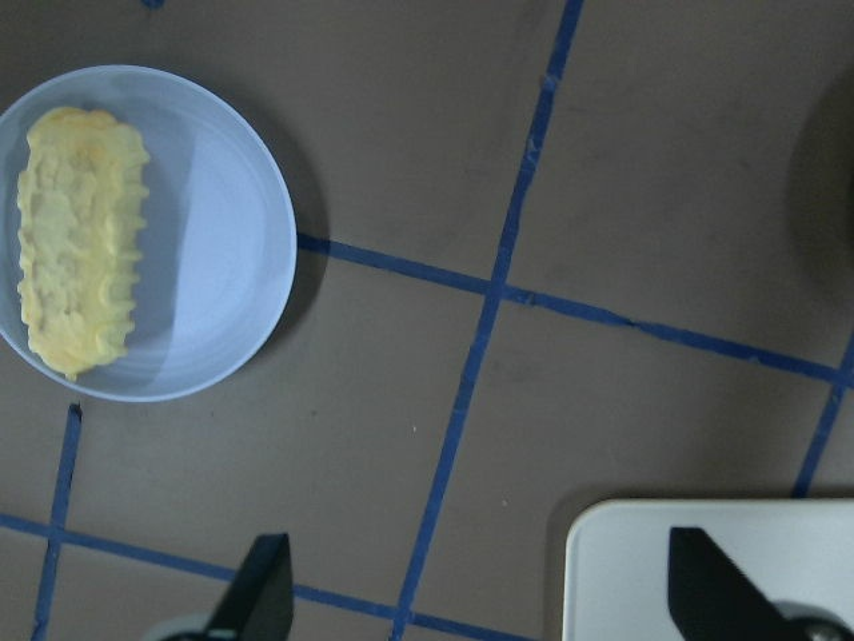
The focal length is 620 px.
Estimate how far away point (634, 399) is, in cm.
40.6
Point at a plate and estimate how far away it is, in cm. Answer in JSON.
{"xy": [218, 241], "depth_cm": 39.0}
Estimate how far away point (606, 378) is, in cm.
40.4
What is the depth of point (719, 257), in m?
0.392
